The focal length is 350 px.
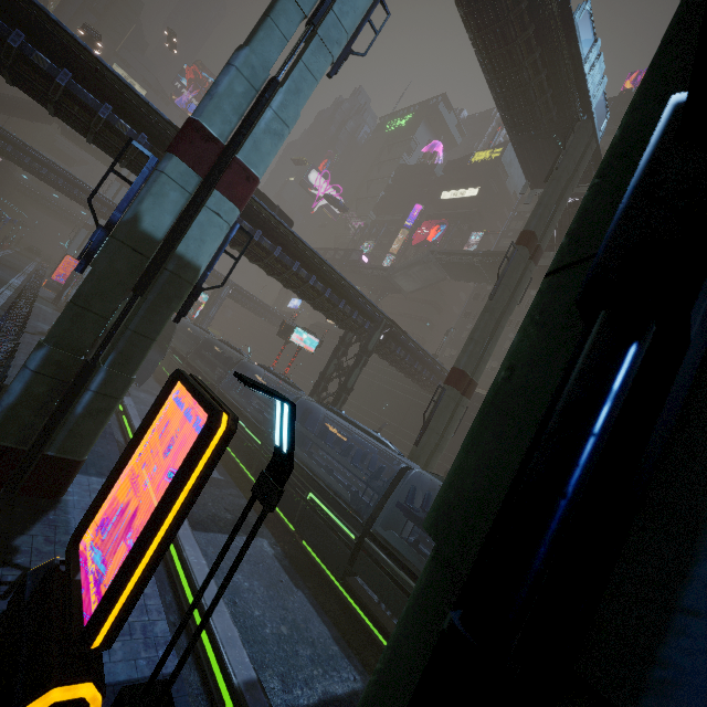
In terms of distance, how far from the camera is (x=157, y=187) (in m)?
8.74

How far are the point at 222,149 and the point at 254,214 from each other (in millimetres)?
8264

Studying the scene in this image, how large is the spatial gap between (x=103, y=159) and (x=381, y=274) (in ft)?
158

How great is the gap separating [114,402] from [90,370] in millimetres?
1084

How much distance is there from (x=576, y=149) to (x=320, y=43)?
17671mm

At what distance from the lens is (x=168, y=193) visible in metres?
8.92

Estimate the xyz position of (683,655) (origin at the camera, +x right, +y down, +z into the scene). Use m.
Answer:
(0.53, 0.48, 0.57)

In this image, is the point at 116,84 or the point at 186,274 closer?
the point at 186,274

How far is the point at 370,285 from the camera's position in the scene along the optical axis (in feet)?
180

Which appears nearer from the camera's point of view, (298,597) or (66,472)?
(66,472)

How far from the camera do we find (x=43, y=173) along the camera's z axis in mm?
33812

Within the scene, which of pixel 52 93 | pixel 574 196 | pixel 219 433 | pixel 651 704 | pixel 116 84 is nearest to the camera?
pixel 651 704

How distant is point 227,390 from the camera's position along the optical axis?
2570cm

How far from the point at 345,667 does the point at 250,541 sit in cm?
1039

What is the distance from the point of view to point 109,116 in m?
13.4

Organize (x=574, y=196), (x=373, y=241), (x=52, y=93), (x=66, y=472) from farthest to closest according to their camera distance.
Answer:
(x=373, y=241), (x=574, y=196), (x=52, y=93), (x=66, y=472)

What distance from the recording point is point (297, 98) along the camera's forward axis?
10383 mm

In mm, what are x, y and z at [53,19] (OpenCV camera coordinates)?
(-9691, -10797, 11422)

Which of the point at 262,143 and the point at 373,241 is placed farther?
the point at 373,241

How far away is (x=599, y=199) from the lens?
1103 millimetres

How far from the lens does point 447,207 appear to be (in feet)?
210

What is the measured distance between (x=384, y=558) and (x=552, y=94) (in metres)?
28.4

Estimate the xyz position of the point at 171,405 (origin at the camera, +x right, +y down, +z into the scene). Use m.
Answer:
(-3.54, 1.02, 6.89)
